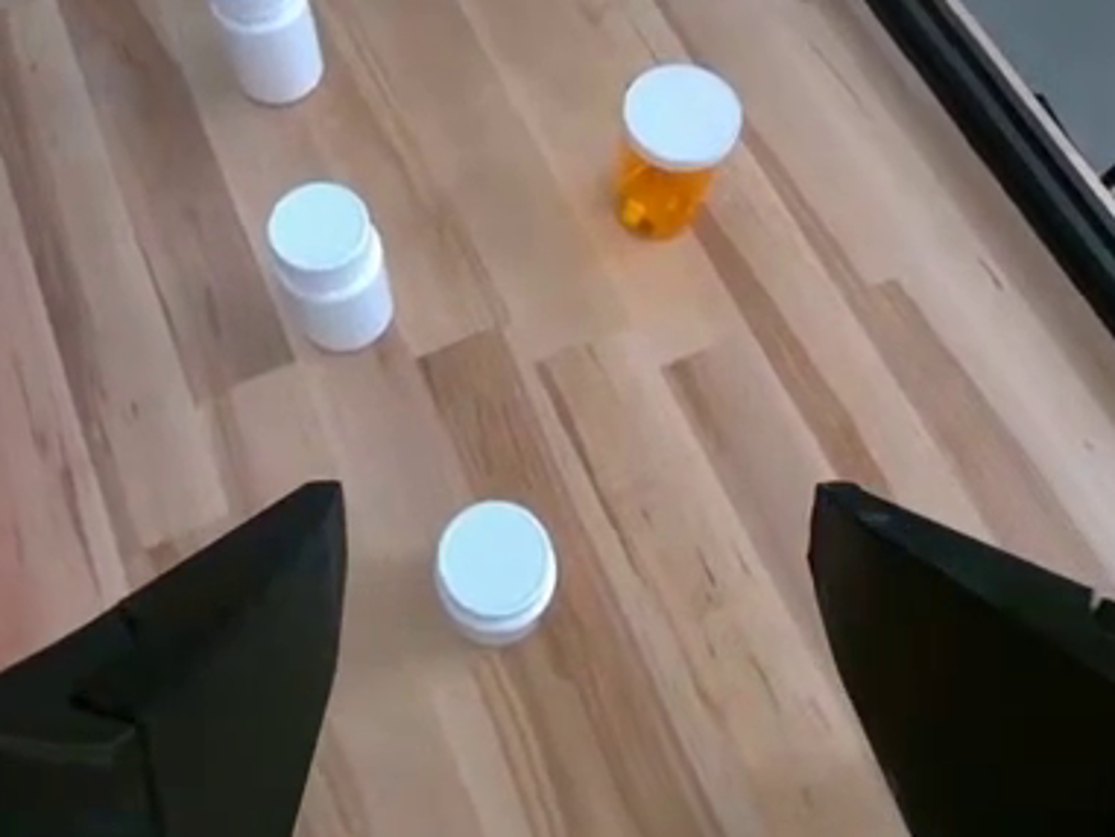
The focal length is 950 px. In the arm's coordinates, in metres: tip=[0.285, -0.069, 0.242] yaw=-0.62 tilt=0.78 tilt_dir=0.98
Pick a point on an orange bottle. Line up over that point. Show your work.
Orange bottle: at (677, 150)
Going straight down, the gripper lands at: (552, 695)
Error right in the picture: about 0.048 m
Error up in the picture: about 0.186 m
Picture right, in the arm's axes = (cos(yaw), sin(yaw)) = (cos(-0.62), sin(-0.62)) = (0.814, -0.581)
Picture up, in the arm's axes = (-sin(yaw), cos(yaw)) = (0.581, 0.814)
Move = error right * picture right + error up * picture up = 0.048 * (0.814, -0.581) + 0.186 * (0.581, 0.814) = (0.147, 0.124) m
Target = tip + move = (0.285, -0.069) + (0.147, 0.124) = (0.432, 0.055) m
Distance to move = sqrt(0.147^2 + 0.124^2) = 0.192 m
Lined up before moving (within 0.02 m)? 0.192 >= 0.02, so no
